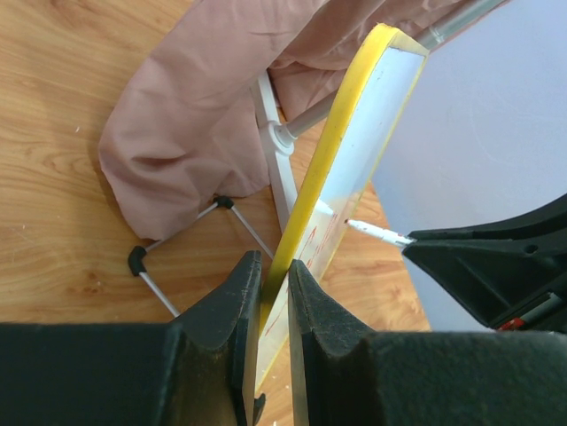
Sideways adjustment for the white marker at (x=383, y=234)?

8.1 centimeters right

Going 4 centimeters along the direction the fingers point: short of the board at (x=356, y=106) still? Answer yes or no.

no

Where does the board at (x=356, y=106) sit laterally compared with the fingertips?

2.4 centimeters right

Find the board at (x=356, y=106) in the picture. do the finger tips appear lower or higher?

lower

